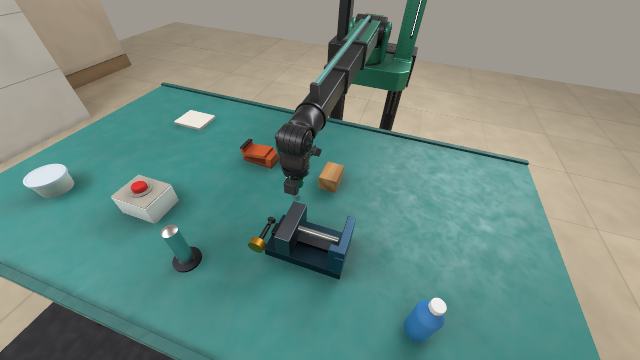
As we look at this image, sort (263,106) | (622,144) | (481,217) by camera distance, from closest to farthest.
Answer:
(481,217)
(263,106)
(622,144)

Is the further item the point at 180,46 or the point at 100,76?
the point at 180,46

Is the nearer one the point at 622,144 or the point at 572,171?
the point at 572,171

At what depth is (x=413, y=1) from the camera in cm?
110.0

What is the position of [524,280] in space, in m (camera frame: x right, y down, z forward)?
(0.486, 0.239, 0.610)

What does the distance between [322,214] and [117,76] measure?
11.977 feet

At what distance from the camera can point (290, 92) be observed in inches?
117.19

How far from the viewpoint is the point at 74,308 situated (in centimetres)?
51.7

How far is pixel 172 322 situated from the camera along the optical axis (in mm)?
516

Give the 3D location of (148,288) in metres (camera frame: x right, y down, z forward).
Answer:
(-0.375, 0.237, 0.561)

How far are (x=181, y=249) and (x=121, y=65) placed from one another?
3788 mm

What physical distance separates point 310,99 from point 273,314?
19.48 inches

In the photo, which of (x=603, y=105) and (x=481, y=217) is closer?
(x=481, y=217)

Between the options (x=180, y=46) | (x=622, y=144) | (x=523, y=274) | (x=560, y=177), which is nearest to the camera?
(x=523, y=274)

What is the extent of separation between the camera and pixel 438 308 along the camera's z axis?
43.1 cm

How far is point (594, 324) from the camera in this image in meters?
1.30

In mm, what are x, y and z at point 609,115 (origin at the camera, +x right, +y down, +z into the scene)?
(3272, -729, 2901)

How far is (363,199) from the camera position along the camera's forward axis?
772mm

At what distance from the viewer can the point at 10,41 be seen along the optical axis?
183.5 centimetres

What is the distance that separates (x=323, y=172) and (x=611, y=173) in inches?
110.93

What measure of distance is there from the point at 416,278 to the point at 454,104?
2.89m

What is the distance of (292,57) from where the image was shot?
3.77 metres

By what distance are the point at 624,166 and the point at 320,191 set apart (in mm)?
3037
